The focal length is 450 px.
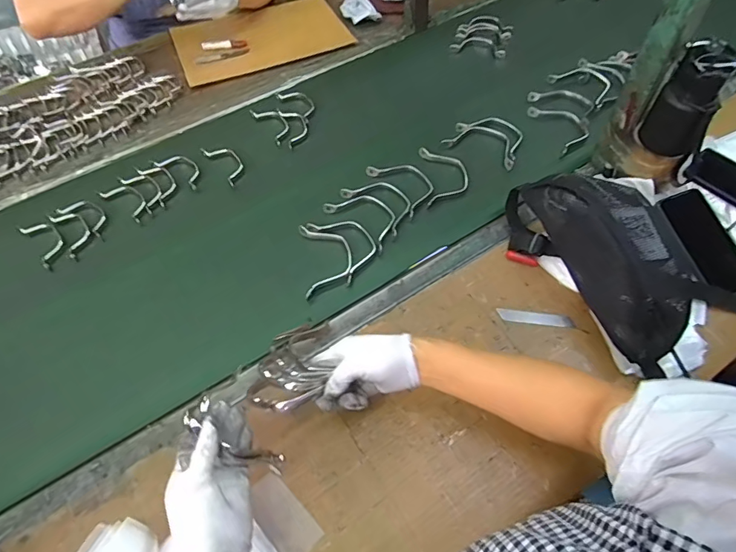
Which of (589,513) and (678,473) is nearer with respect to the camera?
(678,473)

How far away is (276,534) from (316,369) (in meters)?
0.183

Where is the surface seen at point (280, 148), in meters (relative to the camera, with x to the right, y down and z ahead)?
(-0.155, -0.227, 0.806)

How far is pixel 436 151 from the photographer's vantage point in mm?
787

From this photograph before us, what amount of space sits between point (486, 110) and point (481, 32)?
0.257 metres

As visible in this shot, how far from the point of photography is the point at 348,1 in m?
1.024

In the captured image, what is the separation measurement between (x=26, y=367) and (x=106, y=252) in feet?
0.623

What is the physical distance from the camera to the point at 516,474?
0.516 metres

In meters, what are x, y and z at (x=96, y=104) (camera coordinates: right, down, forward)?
(-0.521, -0.330, 0.888)

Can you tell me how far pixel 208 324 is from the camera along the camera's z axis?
2.350 feet

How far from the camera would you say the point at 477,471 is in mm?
520

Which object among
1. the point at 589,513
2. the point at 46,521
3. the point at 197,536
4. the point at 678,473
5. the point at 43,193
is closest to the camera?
the point at 678,473

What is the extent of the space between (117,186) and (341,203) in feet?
1.251

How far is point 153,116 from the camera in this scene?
34.64 inches

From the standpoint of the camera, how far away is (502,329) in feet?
2.006

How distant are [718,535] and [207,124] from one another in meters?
0.889

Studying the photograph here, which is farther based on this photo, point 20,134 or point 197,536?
point 20,134

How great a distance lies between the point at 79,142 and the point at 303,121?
0.409 metres

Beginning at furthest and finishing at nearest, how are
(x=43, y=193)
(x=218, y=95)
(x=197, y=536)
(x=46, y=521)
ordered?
1. (x=218, y=95)
2. (x=43, y=193)
3. (x=46, y=521)
4. (x=197, y=536)

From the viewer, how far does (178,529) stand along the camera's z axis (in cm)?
39.6

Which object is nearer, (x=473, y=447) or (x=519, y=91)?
(x=473, y=447)

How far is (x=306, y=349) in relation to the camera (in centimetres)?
61.3

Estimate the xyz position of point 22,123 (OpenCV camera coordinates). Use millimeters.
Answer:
(-647, -286, 870)
